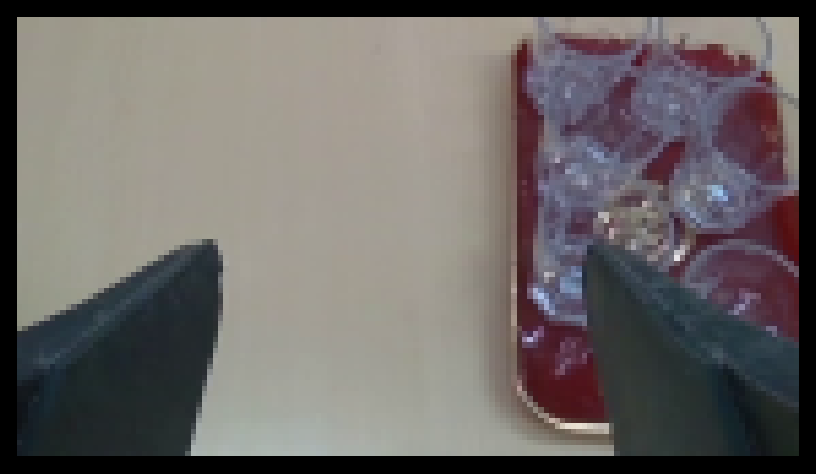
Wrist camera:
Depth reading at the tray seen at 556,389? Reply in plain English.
The photo places the tray seen at 556,389 at a depth of 38.1cm.
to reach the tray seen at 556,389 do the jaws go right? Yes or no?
yes
